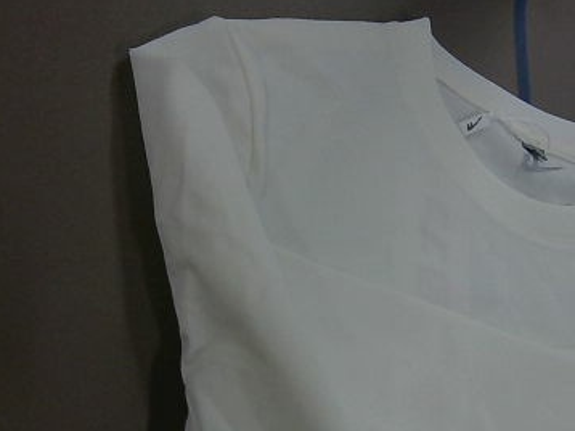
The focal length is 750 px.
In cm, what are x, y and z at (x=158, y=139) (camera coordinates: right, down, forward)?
(-5.0, -3.0, 29.6)

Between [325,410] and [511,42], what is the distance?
0.937 ft

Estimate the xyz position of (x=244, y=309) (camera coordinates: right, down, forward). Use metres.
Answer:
(-0.016, 0.035, 0.273)

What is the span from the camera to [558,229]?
42.2 cm

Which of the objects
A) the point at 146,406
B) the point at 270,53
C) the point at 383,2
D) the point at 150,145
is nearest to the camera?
the point at 146,406

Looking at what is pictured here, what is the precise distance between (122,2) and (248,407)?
0.580 feet

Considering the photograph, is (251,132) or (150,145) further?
(251,132)

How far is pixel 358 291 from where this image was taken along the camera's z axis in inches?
13.16

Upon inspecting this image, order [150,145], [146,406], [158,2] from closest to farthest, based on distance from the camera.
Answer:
[146,406]
[150,145]
[158,2]

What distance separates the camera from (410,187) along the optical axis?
0.372 metres

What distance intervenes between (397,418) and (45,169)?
0.177m

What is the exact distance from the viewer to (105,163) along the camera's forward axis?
296 millimetres

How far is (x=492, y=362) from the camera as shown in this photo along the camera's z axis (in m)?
0.360

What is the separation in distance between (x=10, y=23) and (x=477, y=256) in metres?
0.241

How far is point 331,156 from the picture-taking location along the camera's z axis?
0.353 metres

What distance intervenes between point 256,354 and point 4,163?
4.49 inches

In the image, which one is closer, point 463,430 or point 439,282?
point 463,430

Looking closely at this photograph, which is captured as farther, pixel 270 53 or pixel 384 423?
pixel 270 53

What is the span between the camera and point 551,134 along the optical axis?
0.447 metres

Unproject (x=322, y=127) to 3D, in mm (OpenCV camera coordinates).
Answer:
(16, -41, 356)

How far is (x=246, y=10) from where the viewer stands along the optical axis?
35.7cm

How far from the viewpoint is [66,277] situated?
0.894 feet

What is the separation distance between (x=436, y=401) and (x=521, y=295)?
0.089 metres
